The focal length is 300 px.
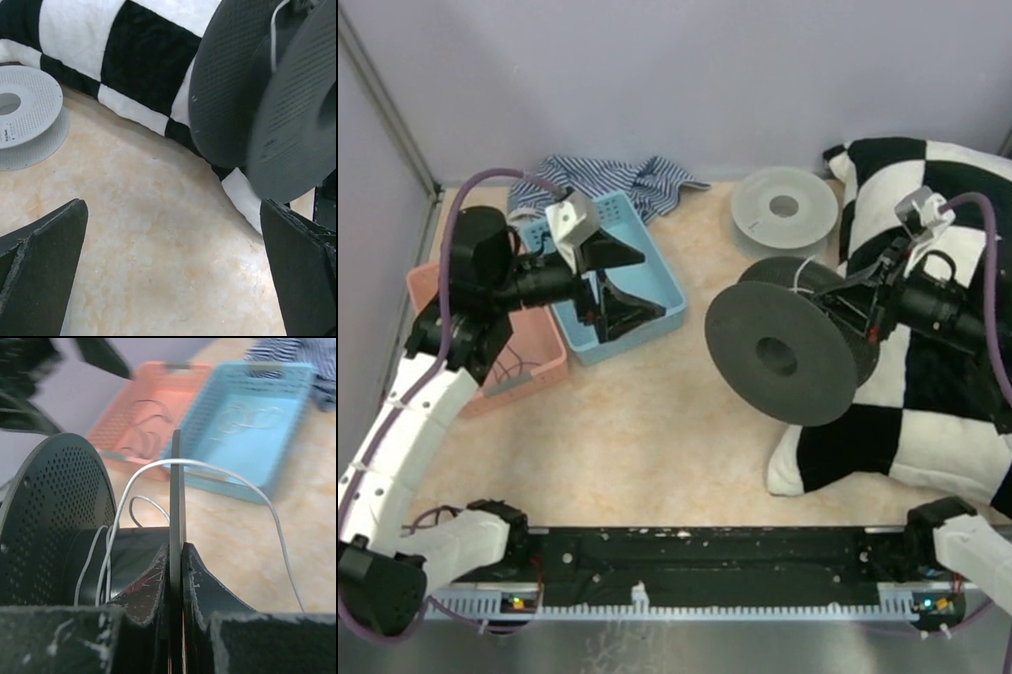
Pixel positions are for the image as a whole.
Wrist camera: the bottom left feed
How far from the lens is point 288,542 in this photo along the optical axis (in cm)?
48.6

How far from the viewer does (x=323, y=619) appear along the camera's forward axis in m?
0.032

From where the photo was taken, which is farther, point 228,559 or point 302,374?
point 302,374

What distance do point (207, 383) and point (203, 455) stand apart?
15.6cm

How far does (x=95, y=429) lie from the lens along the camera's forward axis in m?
0.707

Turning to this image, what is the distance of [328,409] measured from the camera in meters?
0.591

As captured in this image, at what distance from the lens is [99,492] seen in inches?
8.68

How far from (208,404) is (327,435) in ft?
0.836

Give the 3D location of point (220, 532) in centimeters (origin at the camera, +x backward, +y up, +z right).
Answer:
(-54.3, -4.7, 9.6)

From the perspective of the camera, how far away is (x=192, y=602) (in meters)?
0.080

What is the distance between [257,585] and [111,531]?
13.83 inches

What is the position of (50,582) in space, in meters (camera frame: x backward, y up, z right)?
(-0.161, -0.040, -0.061)

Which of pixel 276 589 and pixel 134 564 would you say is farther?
pixel 276 589

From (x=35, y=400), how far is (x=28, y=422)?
56.1 centimetres

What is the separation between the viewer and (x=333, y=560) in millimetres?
446

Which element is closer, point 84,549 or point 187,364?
point 84,549

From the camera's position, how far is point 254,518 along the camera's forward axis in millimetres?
532
